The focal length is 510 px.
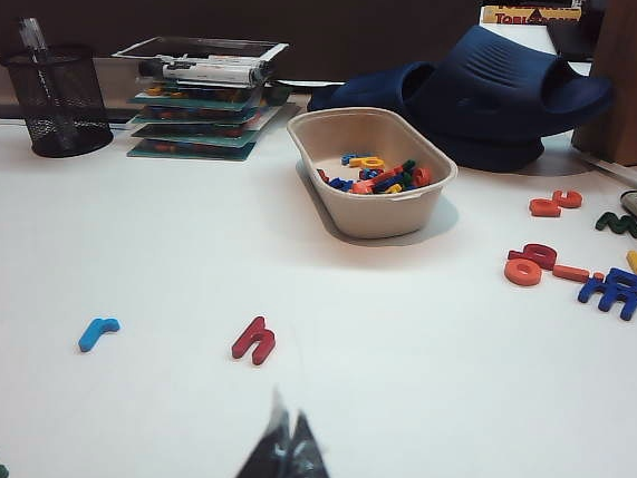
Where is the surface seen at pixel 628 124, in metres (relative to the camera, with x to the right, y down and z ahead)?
(0.291, -0.108, 0.466)

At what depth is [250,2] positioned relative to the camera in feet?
2.11

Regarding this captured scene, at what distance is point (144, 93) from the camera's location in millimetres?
587

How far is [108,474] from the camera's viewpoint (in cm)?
24.1

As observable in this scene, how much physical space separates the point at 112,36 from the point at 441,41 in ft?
1.44

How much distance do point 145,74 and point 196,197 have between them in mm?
209

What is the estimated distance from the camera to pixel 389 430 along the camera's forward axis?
254 millimetres

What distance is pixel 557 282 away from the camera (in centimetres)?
34.6

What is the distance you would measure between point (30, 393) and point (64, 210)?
0.698ft

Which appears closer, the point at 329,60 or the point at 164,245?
the point at 164,245

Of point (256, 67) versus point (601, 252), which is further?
point (256, 67)

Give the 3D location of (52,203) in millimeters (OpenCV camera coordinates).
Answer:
(-236, -32, 463)

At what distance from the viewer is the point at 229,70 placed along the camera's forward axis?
559 mm

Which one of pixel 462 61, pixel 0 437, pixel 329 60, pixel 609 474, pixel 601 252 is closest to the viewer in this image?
pixel 609 474

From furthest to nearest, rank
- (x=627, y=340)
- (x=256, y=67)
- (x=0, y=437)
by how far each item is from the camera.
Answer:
1. (x=256, y=67)
2. (x=627, y=340)
3. (x=0, y=437)

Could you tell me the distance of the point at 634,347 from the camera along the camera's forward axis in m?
0.29

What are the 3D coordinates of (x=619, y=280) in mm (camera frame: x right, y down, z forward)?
(207, 28, 344)

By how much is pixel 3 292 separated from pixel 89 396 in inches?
5.15

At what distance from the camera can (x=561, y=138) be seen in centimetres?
55.4

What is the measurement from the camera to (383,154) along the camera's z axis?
1.660 feet

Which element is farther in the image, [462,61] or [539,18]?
[539,18]

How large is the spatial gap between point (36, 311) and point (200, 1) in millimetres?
470

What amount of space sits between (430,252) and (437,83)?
0.620 feet
